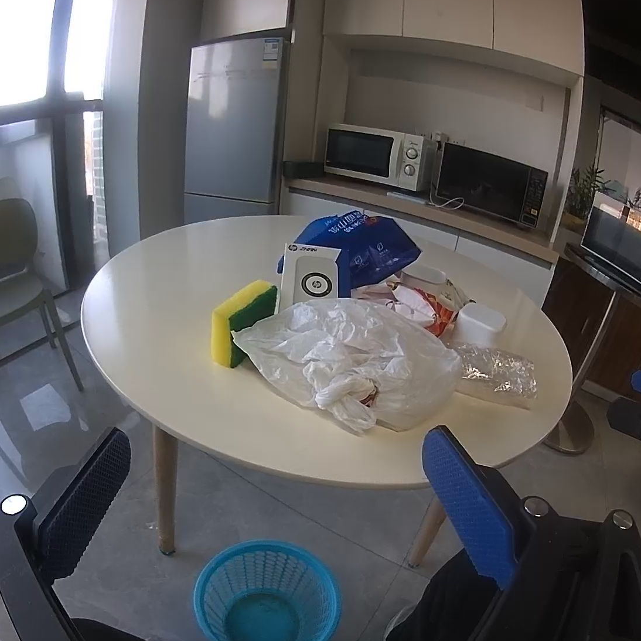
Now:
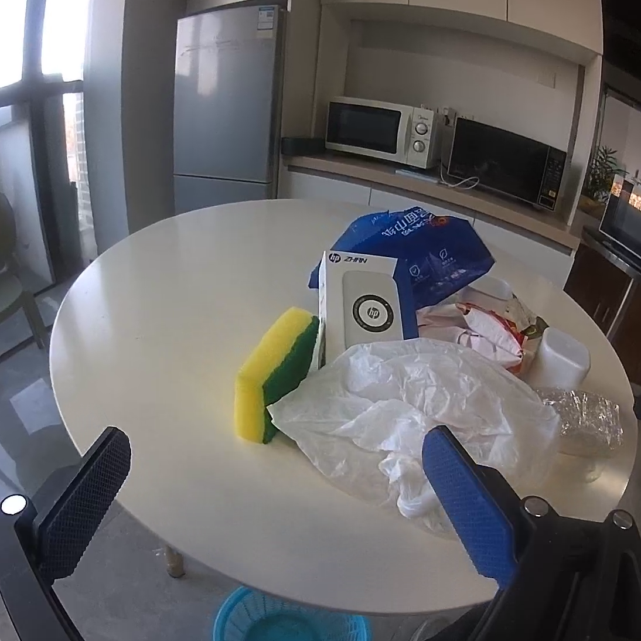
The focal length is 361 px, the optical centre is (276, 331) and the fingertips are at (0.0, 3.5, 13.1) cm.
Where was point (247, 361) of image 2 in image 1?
[221, 305]
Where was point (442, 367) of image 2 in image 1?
[353, 311]
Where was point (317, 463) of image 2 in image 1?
[262, 370]
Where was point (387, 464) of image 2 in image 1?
[307, 368]
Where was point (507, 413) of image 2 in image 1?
[402, 343]
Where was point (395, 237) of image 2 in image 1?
[340, 234]
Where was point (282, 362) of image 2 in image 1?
[244, 308]
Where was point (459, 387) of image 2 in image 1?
[365, 324]
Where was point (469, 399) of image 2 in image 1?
[370, 331]
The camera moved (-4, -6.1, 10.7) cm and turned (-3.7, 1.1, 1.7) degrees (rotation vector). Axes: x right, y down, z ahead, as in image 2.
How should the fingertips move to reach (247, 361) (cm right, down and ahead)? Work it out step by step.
Same point in image 1: (221, 305)
Lens distortion: small
Without the rotation = (221, 305) rotated by (3.7, -1.1, -1.7) degrees = (212, 283)
Parallax in y = 283 − 361 = -78 px
Pixels from centre = 283 − 331 = -48 px
Depth = (focal length × move down − pixels from centre × move ahead) ÷ parallax = (361 × (-6.1) − (-48) × 10.7) ÷ (-78) = (-2202.1 − (-513.6)) ÷ (-78) = -1688.5 ÷ (-78) = 21.6 cm
Right of the camera = (x − centre x) × depth ÷ focal length = (247 − 276) × 21.6 ÷ 361 = -1.7 cm
Down from the camera = (y − centre y) × depth ÷ focal length = (361 − 331) × 21.6 ÷ 361 = 1.8 cm
From the fingertips = (right, down, depth) − fingertips = (-1.7, 1.8, 21.6) − (0.0, 3.5, 13.1) = (-1.7, -1.7, 8.5) cm
If I closed now, would that point be between the fingertips? no
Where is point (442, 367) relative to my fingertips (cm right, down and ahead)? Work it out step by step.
Same point in image 1: (353, 311)
Lens distortion: too large to triangulate
Estimated depth ≈ 20.1 cm
Right of the camera ≈ 10.0 cm
Down from the camera ≈ 2.2 cm
From the fingertips = (right, down, depth) − fingertips = (10.0, 2.2, 20.1) − (0.0, 3.5, 13.1) = (10.0, -1.3, 7.0) cm
If I closed now, would that point be between the fingertips? no
